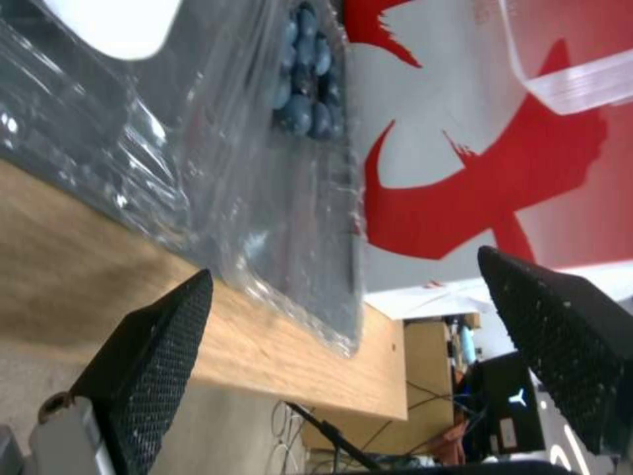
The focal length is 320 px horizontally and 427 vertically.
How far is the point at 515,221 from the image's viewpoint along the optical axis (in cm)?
26.9

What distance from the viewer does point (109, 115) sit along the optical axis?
11.2cm

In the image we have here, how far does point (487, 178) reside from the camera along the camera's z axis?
0.28m

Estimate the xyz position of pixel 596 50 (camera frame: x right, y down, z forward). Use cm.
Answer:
(22.1, -11.2, 25.1)

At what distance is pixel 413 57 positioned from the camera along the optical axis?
0.33 metres

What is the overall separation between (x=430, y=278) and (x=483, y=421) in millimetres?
1421

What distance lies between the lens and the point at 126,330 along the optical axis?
86mm

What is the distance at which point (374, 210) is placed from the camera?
0.32 m

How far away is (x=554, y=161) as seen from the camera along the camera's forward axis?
0.26 m

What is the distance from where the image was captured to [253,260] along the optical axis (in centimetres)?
18.1

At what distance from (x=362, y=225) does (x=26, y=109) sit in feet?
0.89

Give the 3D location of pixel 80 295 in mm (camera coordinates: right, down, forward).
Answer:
(-74, 13, 98)

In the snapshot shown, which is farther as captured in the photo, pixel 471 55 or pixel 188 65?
pixel 471 55

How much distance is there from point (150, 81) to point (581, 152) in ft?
1.00

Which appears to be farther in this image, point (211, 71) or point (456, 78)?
point (456, 78)

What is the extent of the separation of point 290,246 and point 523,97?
22.3cm

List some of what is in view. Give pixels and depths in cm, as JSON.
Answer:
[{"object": "berries", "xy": [306, 72], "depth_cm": 21.9}]
